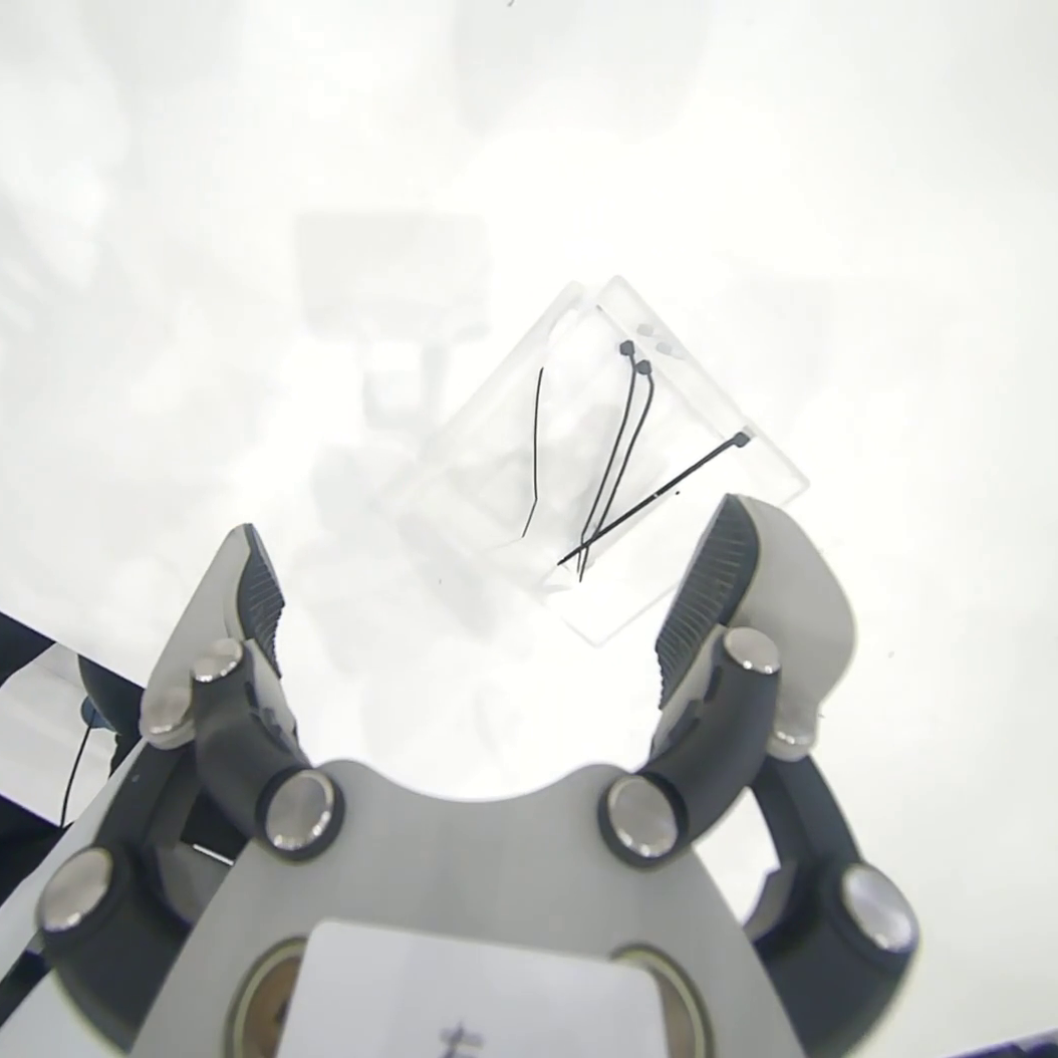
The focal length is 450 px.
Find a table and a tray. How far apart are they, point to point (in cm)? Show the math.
Table: at (798, 201), depth ≈ 14.8 cm
Tray: at (467, 471), depth ≈ 18.9 cm
Difference in the image plane ≈ 14.0 cm
Depth difference = 18.9 - 14.8 = 4.1 cm
Total distance = √(difference in the image plane² + depth difference²) = √(14.0² + 4.1²) = 14.6 cm
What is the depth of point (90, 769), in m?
1.297
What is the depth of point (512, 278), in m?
0.159
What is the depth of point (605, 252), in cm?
15.5
